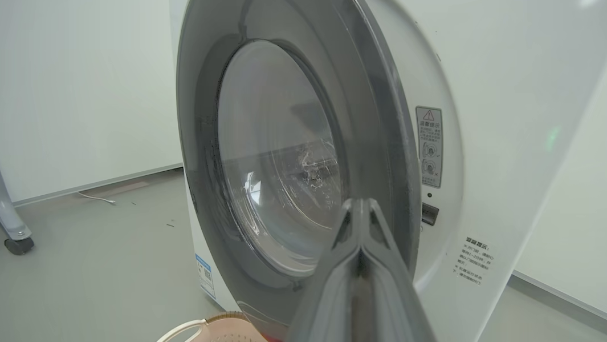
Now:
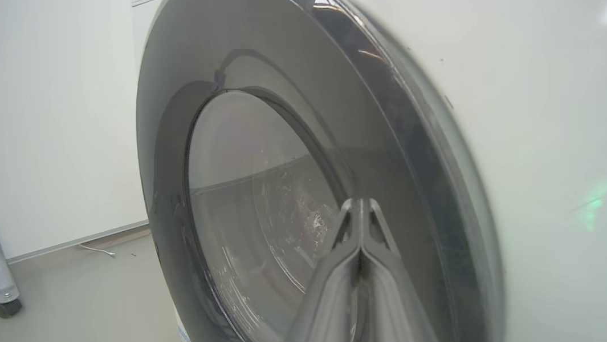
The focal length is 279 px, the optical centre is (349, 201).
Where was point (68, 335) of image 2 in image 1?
[84, 268]
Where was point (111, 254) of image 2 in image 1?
[111, 203]
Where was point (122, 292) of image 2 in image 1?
[128, 234]
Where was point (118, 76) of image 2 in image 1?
[118, 26]
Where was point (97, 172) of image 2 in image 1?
[96, 122]
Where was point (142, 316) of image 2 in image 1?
[151, 254]
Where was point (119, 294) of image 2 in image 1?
[126, 236]
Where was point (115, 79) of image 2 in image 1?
[115, 29]
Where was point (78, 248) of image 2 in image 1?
[76, 196]
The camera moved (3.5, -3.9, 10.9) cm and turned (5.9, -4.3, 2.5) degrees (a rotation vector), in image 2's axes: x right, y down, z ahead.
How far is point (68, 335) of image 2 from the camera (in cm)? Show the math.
Same point in image 1: (84, 268)
Lens distortion: too large to triangulate
Depth by eye ≈ 63.8 cm
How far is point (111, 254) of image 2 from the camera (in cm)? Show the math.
Same point in image 1: (111, 203)
Lens distortion: too large to triangulate
Depth by eye ≈ 97.2 cm
